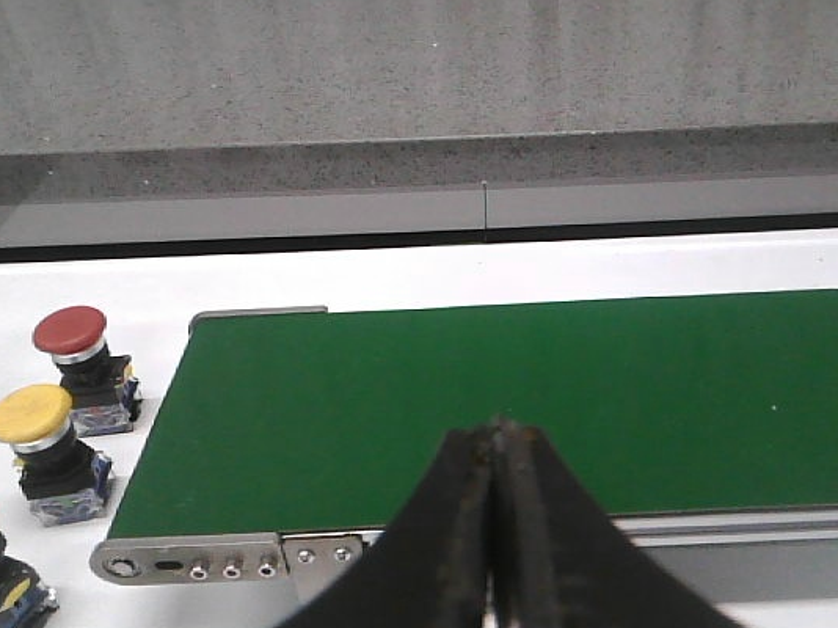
> the red button near column 69, row 330 how wide
Around 0.036 m, I'd say.
> Say the depth of the yellow button near column 32, row 415.
It's roughly 0.382 m from the lens.
